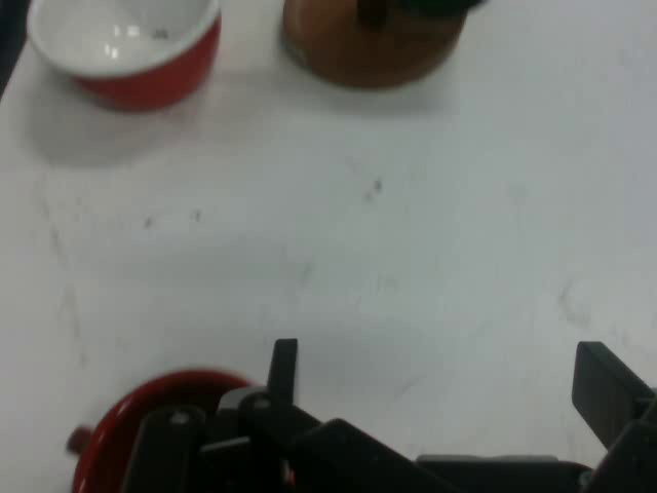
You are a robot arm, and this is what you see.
viewer distance to the spot at <390, 190> (cm): 44.4
viewer distance to the spot at <262, 98> (cm): 49.9
viewer distance to the spot at <480, 29> (cm): 51.3
viewer distance to the spot at <311, 91> (cm): 49.7
viewer distance to the spot at <384, 188> (cm): 44.6
viewer distance to the spot at <443, 82> (cm): 48.9
depth of the spot at <550, 139> (cm): 45.3
